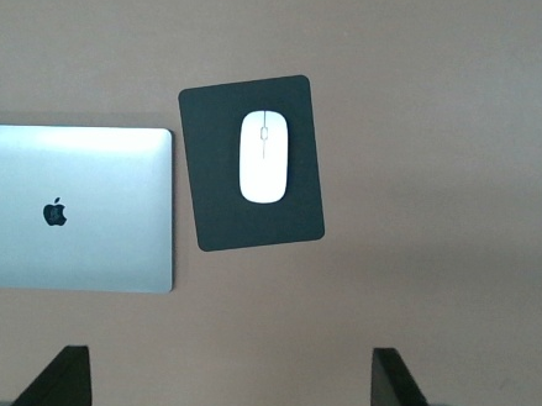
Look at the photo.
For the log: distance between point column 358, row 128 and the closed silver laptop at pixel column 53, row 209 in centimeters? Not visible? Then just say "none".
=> 40.0 centimeters
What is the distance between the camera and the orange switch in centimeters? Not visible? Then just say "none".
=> none
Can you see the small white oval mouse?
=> yep
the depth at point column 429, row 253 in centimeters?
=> 62.3 centimeters
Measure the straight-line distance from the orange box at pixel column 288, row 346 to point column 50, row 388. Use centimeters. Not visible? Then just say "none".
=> none
